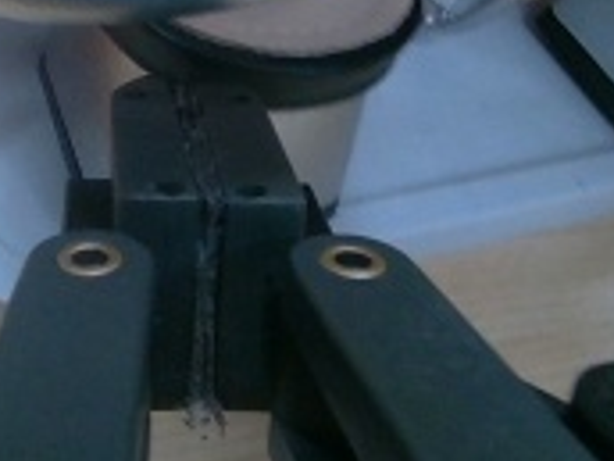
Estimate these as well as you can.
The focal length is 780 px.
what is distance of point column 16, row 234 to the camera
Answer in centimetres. 13.6 centimetres
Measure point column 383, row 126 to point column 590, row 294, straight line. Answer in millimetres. 56 millimetres
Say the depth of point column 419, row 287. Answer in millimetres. 77 millimetres
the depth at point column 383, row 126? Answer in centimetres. 17.9 centimetres
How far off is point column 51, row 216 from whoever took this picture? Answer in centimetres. 14.1 centimetres
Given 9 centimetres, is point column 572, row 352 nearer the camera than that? nope
